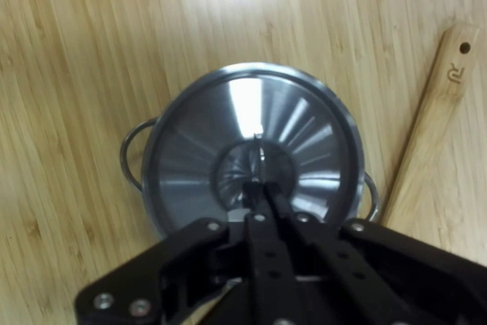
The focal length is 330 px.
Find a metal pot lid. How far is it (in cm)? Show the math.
Location: (257, 124)
Endpoints: (145, 152), (360, 141)
Apparent size = √((360 − 145)² + (152 − 141)²) = 215 px
Physical size ≈ 11.0 cm
Depth = focal length × physical size / apparent size = 330 × 11.0 / 215 = 16.9 cm
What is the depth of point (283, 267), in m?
0.092
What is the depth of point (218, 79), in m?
0.166
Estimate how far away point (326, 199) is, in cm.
17.4
